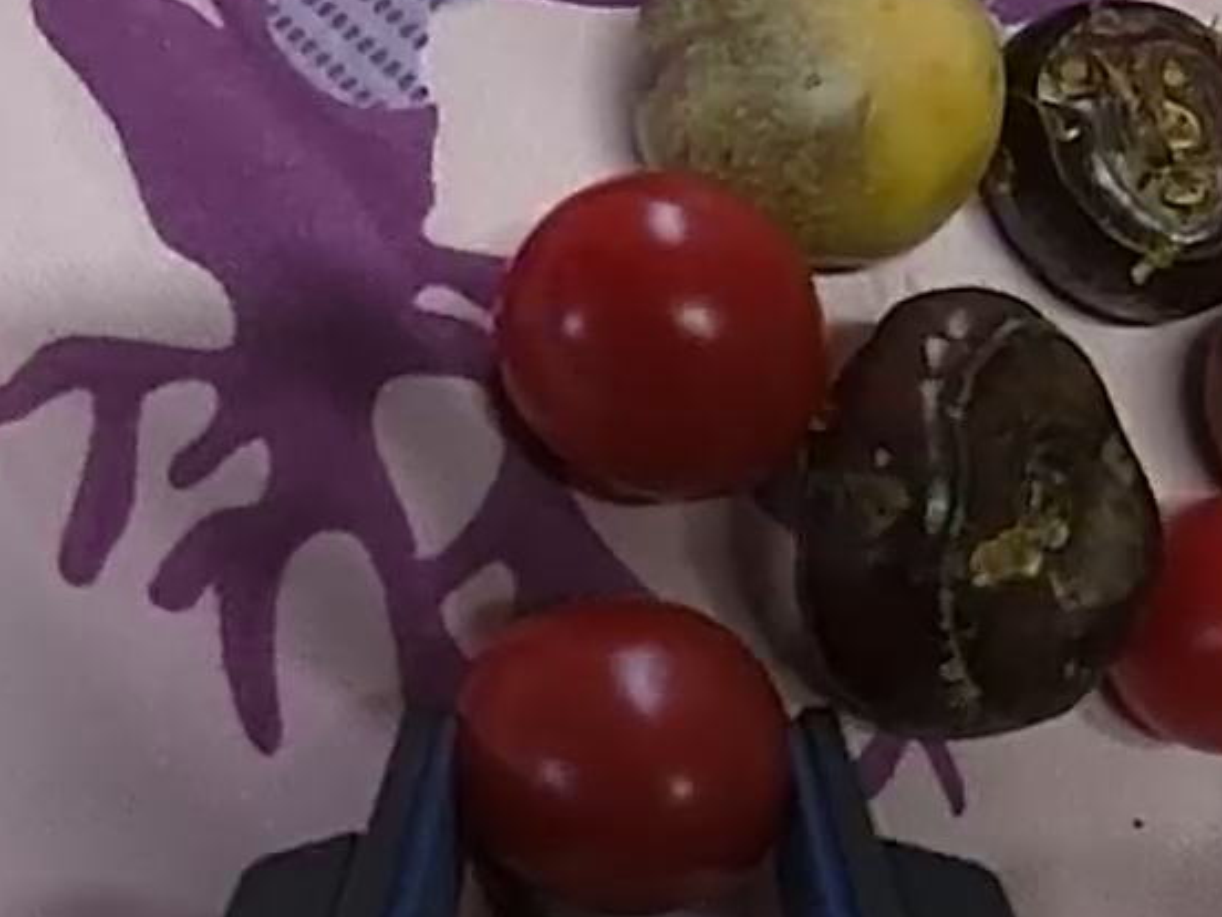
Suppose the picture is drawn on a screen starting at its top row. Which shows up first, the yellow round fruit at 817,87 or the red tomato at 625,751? The yellow round fruit
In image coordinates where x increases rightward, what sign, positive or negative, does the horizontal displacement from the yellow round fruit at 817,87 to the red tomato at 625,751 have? Negative
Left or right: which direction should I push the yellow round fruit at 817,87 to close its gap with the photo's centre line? Left
